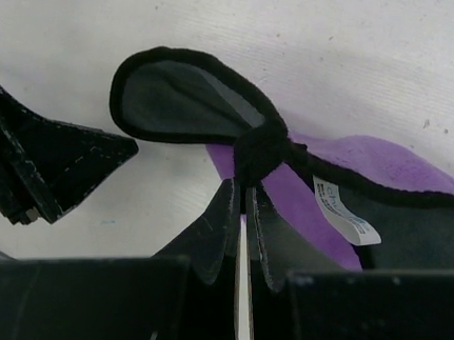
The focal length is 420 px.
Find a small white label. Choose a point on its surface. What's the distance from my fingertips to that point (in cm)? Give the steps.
Where the fingertips would meet: at (243, 190), depth ≈ 14.9 cm
Small white label: at (357, 231), depth ≈ 31.5 cm
Ahead = object depth - fingertip depth = 31.5 - 14.9 = 16.6 cm
Right of the fingertips ≈ 8.5 cm
Down from the fingertips ≈ 5.1 cm
Distance = sqrt(ahead^2 + right^2 + down^2) = sqrt(16.6^2 + 8.5^2 + 5.1^2) = 19.3 cm
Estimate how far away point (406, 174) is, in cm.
31.2
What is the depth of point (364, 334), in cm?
3.0
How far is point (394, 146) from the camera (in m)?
0.324
